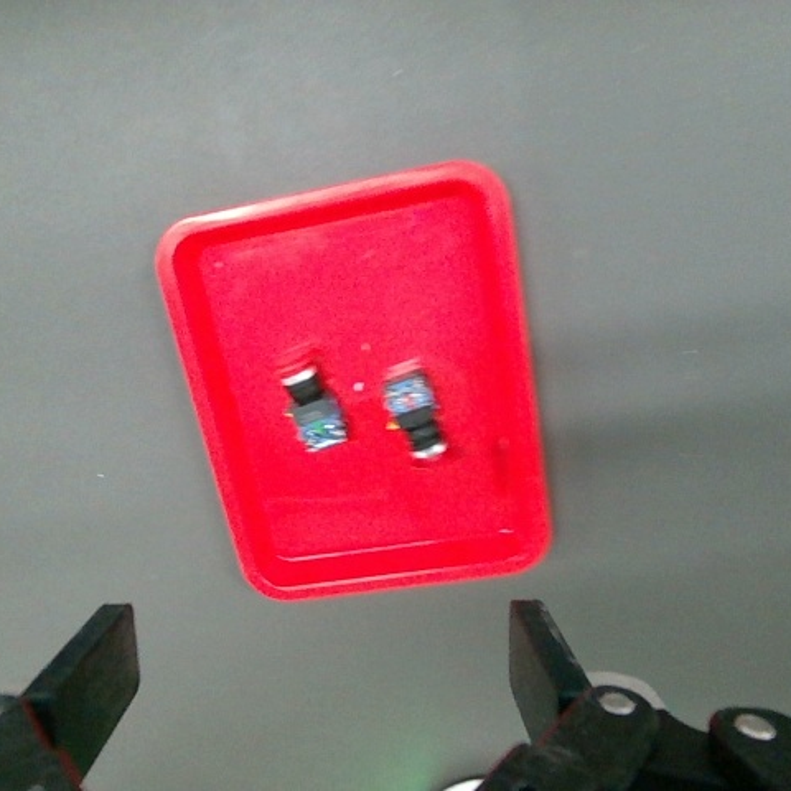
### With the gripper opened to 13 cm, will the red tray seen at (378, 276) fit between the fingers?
no

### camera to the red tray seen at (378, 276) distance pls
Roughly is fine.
50 cm

